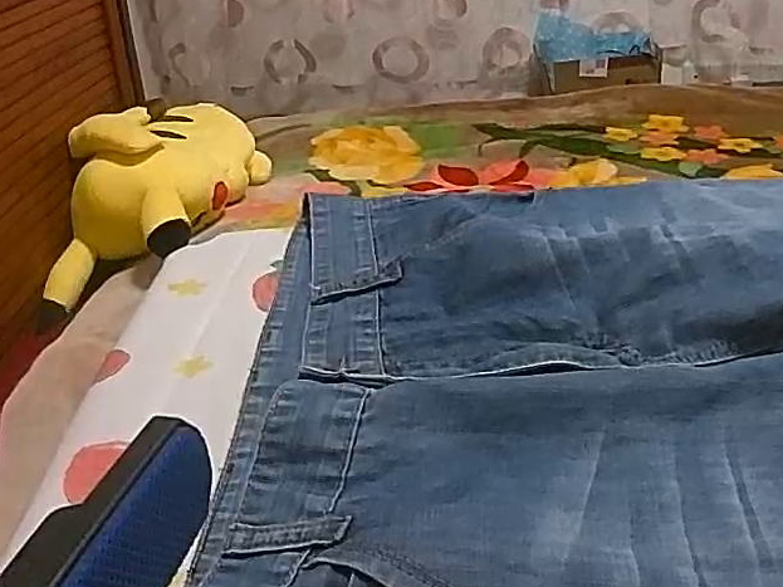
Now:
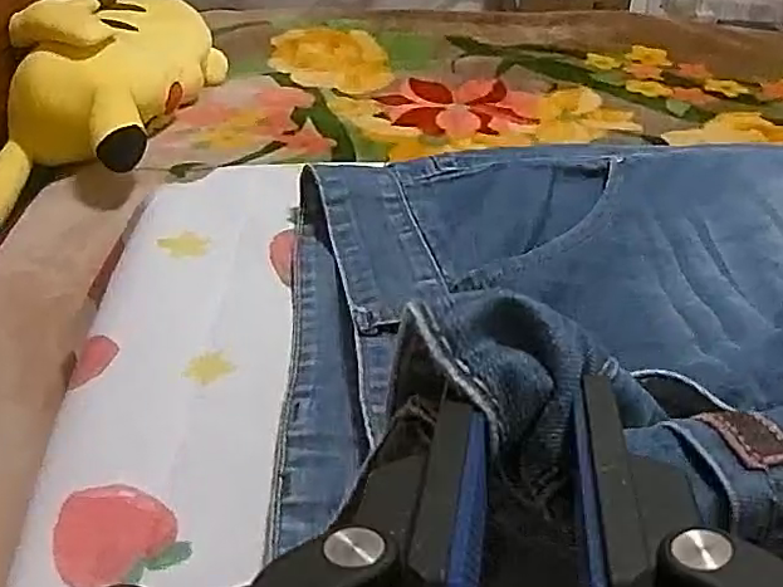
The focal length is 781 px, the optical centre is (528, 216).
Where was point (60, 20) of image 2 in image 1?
[113, 132]
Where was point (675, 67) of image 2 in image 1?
[691, 131]
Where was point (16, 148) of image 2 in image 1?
[81, 245]
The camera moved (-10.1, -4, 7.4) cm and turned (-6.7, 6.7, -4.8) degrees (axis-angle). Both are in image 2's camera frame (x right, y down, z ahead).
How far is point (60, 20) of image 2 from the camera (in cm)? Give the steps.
Same point in image 1: (113, 132)
Lens distortion: too large to triangulate
Estimated depth ≈ 79.3 cm
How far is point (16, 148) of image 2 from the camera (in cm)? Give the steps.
Same point in image 1: (81, 245)
Lens distortion: too large to triangulate
Estimated depth ≈ 78.4 cm
